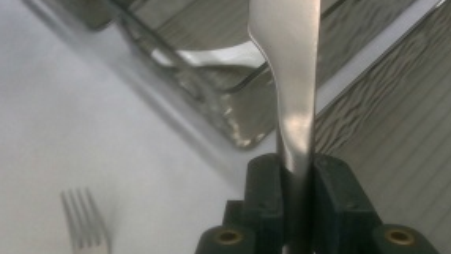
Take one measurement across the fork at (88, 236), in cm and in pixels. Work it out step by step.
True size ≈ 2.4 cm
Edge pixels: (72, 239), (106, 233)
Apparent size = √((106 - 72)² + (239 - 233)²) = 35 px
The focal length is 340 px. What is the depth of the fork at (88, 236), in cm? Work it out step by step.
Depth = focal length × true size / apparent size = 340 × 2.4 / 35 = 23.3 cm
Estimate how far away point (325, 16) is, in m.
0.199
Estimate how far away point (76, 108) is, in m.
0.275
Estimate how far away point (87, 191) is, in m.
0.245
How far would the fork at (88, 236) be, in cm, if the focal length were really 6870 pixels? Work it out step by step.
Depth = focal length × true size / apparent size = 6870 × 2.4 / 35 = 471.1 cm
